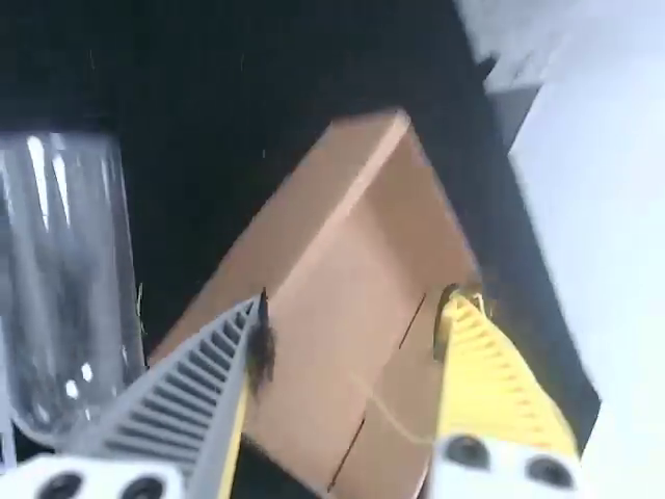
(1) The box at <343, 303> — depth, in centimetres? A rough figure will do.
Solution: 28 cm
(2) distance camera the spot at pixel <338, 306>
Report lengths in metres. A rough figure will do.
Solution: 0.28 m
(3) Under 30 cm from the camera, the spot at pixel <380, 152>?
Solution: Yes
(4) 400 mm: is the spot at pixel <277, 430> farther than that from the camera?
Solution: No
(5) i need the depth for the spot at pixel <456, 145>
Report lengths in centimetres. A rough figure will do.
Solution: 37 cm
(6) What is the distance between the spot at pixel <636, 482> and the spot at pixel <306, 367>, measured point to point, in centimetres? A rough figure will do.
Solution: 57 cm
